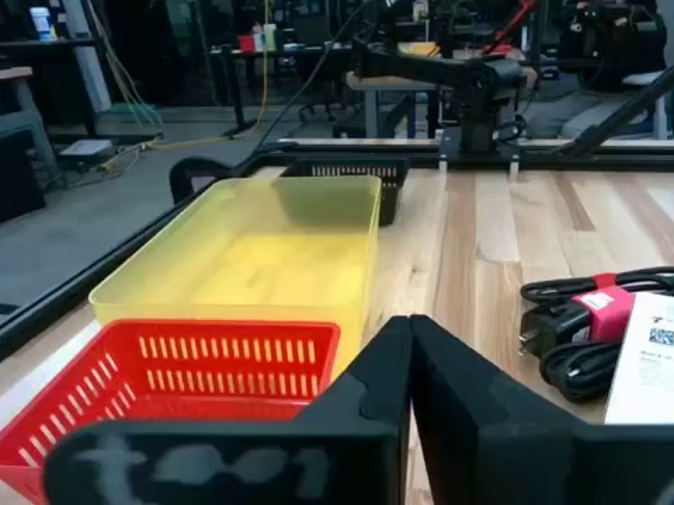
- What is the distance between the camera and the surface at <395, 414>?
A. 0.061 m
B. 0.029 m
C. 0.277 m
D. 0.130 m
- A. 0.061 m
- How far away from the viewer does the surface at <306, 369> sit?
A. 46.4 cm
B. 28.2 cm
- B. 28.2 cm
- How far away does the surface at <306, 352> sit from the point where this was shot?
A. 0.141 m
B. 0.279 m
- B. 0.279 m
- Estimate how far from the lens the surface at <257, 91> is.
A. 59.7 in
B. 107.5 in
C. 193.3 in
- C. 193.3 in
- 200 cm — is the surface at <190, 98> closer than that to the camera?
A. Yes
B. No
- B. No
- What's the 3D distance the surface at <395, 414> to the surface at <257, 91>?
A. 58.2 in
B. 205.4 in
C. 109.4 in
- B. 205.4 in
